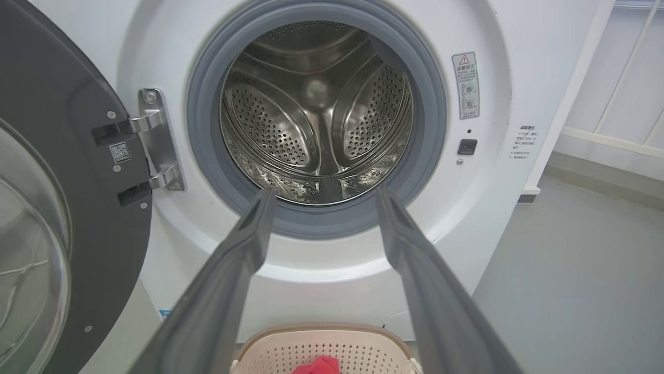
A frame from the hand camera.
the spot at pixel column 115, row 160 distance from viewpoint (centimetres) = 27.3
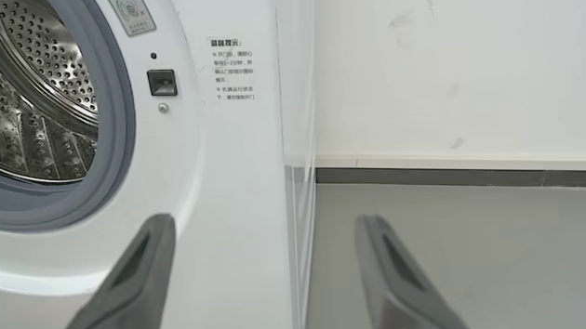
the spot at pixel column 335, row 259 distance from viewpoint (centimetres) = 88.7
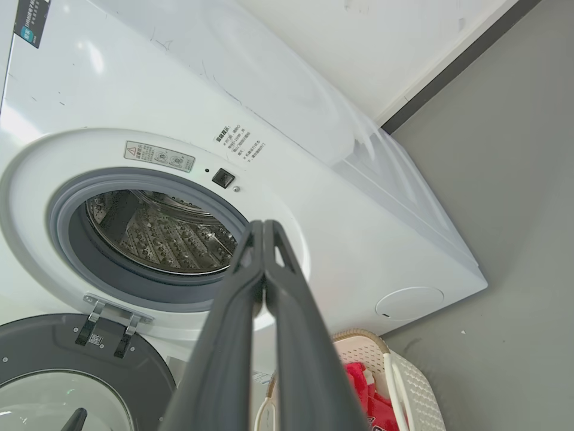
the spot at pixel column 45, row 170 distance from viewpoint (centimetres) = 34.9
